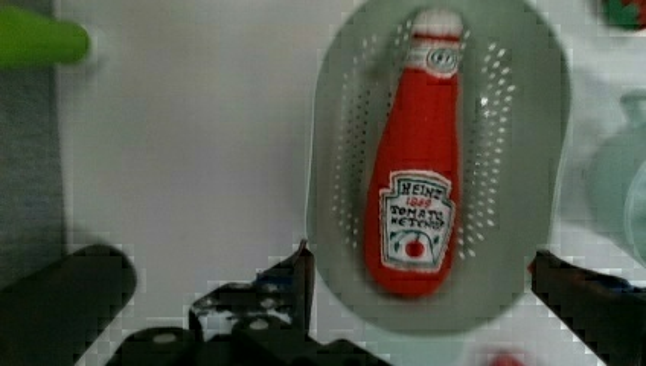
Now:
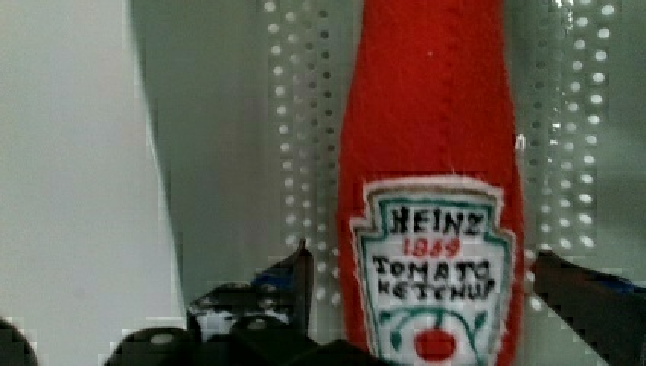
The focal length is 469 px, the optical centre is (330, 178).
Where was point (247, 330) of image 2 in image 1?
on the gripper
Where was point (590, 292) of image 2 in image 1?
on the gripper
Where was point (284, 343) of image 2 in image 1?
on the gripper
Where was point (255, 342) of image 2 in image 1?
on the gripper
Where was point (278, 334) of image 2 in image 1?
on the gripper
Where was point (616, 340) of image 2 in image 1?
on the gripper
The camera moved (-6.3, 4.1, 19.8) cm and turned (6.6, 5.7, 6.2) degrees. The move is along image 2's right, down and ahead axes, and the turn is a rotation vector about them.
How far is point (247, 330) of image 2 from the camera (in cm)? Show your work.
Match in image 1: it moves with the camera, so can't triangulate
Depth by eye: about 10.0 cm
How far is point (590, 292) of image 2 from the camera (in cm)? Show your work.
Match in image 1: it moves with the camera, so can't triangulate
Depth by eye: about 13.7 cm
